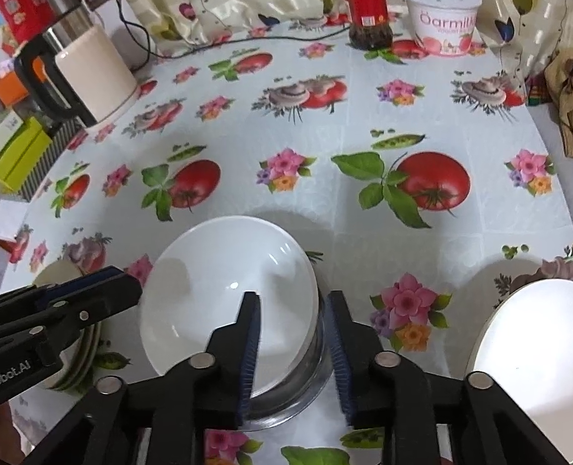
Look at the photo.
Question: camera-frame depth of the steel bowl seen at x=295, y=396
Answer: 16.0 cm

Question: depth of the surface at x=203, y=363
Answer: 7.6 cm

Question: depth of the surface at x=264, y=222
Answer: 18.3 cm

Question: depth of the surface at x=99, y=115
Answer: 46.9 cm

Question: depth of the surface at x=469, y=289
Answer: 19.4 cm

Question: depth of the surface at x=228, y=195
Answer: 30.3 cm

